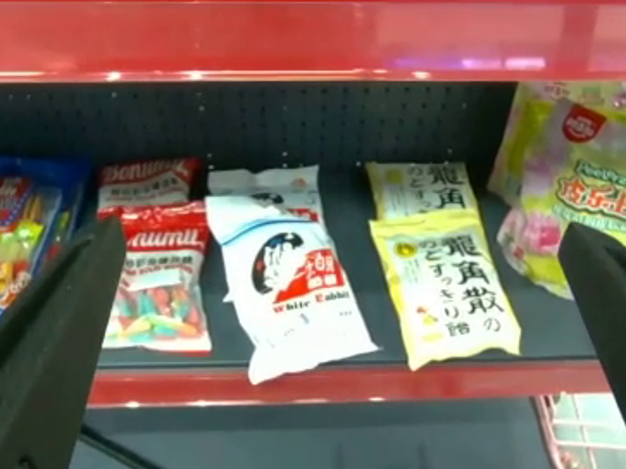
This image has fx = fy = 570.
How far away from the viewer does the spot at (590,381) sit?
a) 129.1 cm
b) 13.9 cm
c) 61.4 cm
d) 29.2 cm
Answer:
c) 61.4 cm
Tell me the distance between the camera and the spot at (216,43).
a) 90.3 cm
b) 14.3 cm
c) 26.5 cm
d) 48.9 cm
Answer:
c) 26.5 cm
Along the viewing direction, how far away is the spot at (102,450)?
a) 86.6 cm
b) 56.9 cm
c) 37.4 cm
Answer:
a) 86.6 cm
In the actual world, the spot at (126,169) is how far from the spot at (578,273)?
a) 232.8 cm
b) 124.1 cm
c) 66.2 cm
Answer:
c) 66.2 cm
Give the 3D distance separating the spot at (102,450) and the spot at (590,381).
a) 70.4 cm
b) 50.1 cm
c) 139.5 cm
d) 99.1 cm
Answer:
a) 70.4 cm
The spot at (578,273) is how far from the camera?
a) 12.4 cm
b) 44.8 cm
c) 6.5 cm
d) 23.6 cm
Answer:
a) 12.4 cm
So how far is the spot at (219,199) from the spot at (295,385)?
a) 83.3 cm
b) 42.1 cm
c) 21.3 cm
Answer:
c) 21.3 cm
